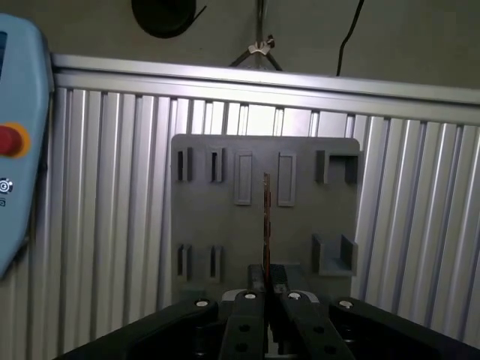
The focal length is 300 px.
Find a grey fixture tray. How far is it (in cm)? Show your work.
Position in the image: (217, 170)
Edge pixels: (172, 217), (355, 217)
Span in the image = 355 - 172 = 183 px
Real span ≈ 20.3 cm
Distance = focal length × real span / span in the image = 300 × 20.3 / 183 = 33.3 cm
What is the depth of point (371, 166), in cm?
32.8
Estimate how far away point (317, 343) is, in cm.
8.3
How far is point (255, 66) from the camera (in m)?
0.828
